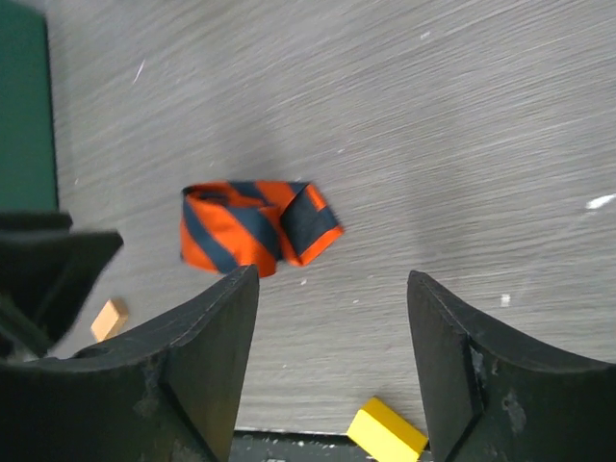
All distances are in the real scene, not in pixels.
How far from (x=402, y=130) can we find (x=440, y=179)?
0.152 feet

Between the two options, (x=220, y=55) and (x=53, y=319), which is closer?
(x=53, y=319)

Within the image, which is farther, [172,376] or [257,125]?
[257,125]

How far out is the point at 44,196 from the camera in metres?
0.521

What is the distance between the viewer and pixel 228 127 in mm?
388

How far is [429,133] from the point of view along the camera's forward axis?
292 millimetres

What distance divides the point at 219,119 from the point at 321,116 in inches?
4.29

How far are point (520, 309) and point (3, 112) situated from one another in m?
0.554

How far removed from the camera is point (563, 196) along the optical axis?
24.9 centimetres

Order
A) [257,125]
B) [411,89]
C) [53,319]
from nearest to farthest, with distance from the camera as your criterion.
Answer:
[53,319], [411,89], [257,125]

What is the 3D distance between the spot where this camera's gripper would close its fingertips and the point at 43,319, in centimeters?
17.4

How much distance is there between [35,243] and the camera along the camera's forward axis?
221 mm

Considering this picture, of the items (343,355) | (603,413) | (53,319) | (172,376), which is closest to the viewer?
(603,413)

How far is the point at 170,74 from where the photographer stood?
425mm

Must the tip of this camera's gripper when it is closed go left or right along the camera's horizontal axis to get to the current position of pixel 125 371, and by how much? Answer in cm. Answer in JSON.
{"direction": "left", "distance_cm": 3.4}

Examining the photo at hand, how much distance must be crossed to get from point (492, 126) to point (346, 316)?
0.178 m

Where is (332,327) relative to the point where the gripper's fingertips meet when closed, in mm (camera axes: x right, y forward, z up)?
(13, 190, -62)

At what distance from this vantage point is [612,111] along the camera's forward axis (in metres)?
0.234

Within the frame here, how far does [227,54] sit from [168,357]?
364 millimetres

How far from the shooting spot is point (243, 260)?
12.69 inches

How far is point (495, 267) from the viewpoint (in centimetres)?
27.2

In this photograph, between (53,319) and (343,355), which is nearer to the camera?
(53,319)

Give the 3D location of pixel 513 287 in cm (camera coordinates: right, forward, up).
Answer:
(13.7, 26.6, -3.7)

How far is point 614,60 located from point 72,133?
53.9cm

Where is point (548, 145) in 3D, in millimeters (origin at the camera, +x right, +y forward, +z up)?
(153, 253, 54)

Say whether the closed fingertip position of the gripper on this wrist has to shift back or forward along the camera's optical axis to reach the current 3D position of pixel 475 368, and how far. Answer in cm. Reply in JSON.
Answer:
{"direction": "back", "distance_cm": 7.6}

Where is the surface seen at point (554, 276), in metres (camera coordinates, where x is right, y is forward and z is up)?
(0.158, 0.253, -0.029)
